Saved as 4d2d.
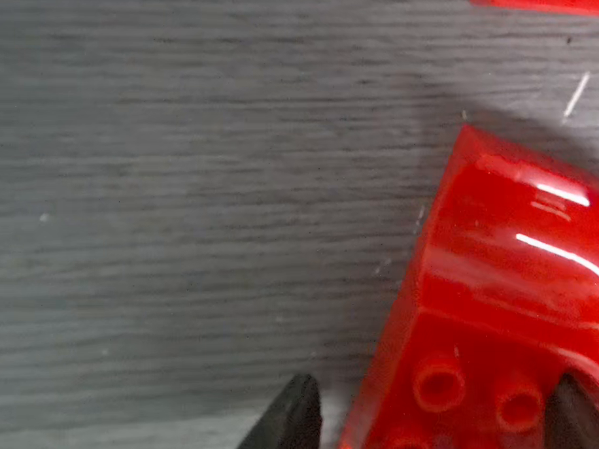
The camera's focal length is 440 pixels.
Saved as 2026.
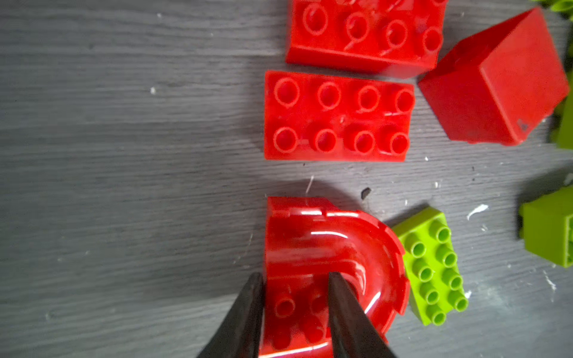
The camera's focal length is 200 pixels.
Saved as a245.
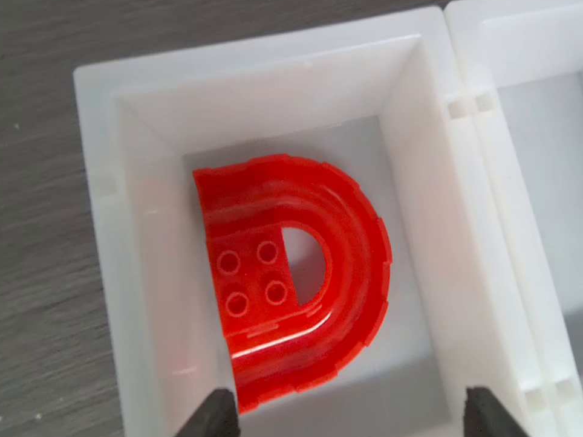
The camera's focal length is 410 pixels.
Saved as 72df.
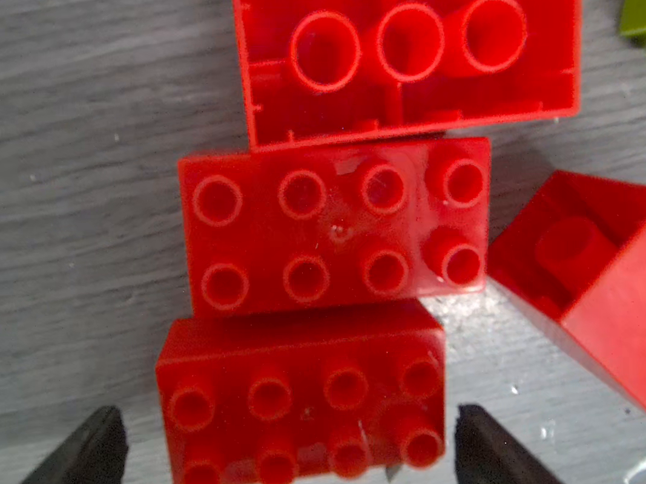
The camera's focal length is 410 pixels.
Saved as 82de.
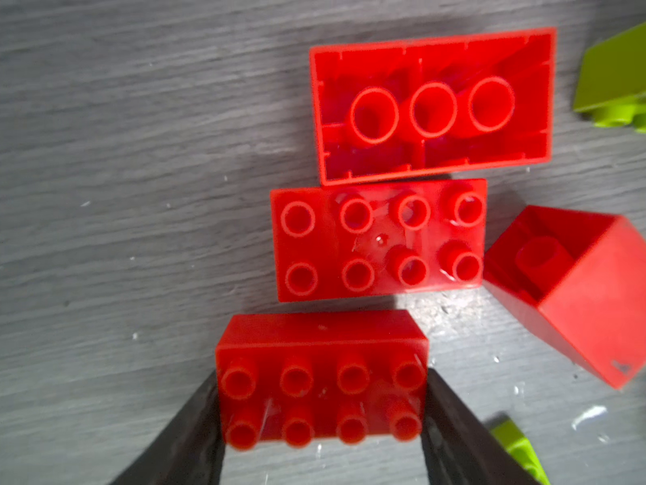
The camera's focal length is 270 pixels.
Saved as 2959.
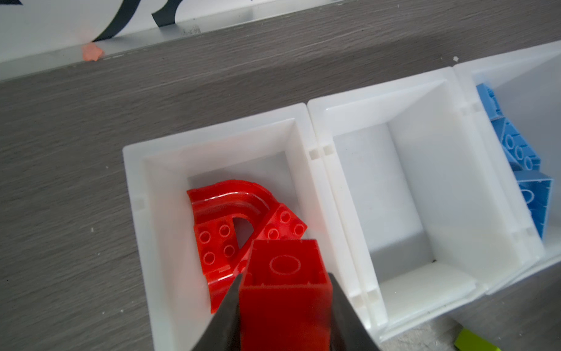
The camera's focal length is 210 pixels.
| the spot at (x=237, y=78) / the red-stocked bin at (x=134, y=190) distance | 15.3 centimetres. |
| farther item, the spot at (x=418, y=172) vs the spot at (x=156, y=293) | The spot at (x=418, y=172). |
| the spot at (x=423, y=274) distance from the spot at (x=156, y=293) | 22.0 centimetres. |
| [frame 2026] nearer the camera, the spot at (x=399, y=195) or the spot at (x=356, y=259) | The spot at (x=356, y=259). |
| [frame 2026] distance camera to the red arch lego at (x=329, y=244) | 9.4 centimetres. |
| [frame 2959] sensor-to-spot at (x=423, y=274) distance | 19.5 centimetres. |
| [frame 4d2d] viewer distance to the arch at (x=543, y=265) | 7.7 centimetres. |
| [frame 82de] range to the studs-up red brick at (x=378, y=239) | 7.9 centimetres. |
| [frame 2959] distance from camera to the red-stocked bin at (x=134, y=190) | 12.5 centimetres. |
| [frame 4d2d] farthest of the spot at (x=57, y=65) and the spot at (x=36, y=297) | The spot at (x=36, y=297). |
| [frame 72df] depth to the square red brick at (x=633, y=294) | 8.6 centimetres. |
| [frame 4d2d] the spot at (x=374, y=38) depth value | 7.8 centimetres. |
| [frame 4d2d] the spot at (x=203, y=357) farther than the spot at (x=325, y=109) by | 2.9 centimetres. |
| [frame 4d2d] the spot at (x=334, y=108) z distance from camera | 8.4 centimetres. |
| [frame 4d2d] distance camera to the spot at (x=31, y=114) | 9.5 centimetres. |
